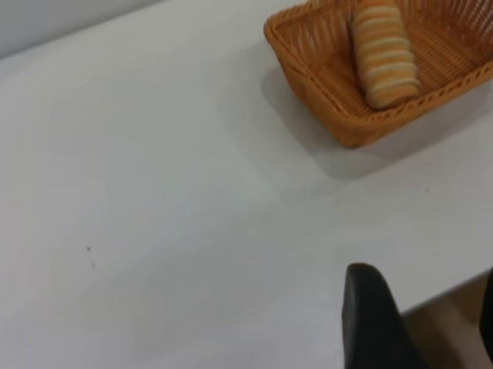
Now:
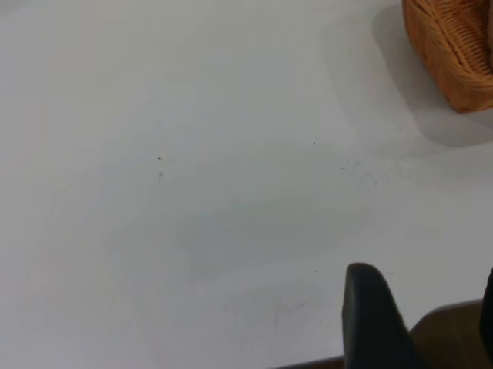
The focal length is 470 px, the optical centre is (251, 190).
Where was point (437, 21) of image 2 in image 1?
[312, 78]
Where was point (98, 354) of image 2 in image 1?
out of view
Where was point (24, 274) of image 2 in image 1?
out of view
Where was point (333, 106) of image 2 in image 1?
[243, 165]
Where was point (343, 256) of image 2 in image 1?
[282, 301]
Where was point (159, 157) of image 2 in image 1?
[87, 248]
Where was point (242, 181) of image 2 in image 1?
[175, 253]
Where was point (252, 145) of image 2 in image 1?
[177, 217]
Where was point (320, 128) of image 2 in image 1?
[236, 188]
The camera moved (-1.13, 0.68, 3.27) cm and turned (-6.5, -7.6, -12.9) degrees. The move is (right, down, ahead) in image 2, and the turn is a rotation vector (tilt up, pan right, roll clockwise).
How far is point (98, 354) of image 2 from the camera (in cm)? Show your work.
In image 1: out of view, so can't triangulate
Depth by eye ≈ 41.7 cm
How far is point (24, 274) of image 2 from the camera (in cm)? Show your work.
In image 1: out of view, so can't triangulate
Depth by eye ≈ 46.1 cm
